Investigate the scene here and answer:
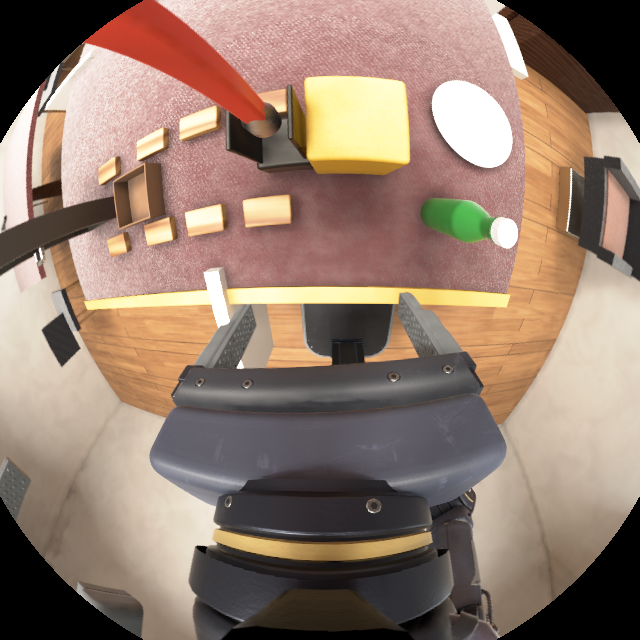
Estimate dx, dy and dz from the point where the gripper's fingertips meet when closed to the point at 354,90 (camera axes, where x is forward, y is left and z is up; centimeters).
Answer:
(0.9, -4.1, 29.3)

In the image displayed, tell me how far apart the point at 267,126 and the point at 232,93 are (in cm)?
9.3

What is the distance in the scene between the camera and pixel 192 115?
27.0cm

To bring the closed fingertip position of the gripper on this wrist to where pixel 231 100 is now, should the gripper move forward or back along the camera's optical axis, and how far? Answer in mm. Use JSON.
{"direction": "back", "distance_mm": 56}

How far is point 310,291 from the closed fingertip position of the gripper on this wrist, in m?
0.338

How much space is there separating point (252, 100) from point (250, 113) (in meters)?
0.019

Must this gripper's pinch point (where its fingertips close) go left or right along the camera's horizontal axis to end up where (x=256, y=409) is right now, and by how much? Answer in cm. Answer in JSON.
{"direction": "left", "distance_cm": 2.4}

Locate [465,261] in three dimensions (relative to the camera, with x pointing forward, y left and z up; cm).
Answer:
(43.3, -34.7, 14.0)

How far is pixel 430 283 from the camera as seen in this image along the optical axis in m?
0.471

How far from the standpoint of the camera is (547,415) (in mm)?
1314

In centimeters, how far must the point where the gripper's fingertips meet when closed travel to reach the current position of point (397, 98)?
30.3

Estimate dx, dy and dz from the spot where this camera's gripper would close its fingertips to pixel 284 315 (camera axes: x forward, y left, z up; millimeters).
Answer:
(1253, 234, 21)

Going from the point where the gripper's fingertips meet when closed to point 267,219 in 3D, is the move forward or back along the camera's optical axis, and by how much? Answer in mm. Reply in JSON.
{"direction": "forward", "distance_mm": 237}

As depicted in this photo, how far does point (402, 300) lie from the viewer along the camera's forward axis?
0.482ft

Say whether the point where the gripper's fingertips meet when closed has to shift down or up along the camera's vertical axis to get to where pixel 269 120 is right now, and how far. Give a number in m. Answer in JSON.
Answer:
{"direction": "up", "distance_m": 0.217}

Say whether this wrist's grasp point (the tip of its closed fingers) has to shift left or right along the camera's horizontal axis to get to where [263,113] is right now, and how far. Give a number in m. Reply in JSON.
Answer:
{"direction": "left", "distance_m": 0.064}

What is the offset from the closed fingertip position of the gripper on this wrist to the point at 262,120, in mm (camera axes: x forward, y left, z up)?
(3, 67, 212)

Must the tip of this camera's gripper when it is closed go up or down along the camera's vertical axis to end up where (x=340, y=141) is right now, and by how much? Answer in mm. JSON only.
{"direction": "up", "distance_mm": 221}

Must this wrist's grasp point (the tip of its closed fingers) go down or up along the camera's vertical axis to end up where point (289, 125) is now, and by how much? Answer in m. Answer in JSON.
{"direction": "up", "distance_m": 0.209}

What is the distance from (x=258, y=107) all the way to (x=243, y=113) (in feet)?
0.055
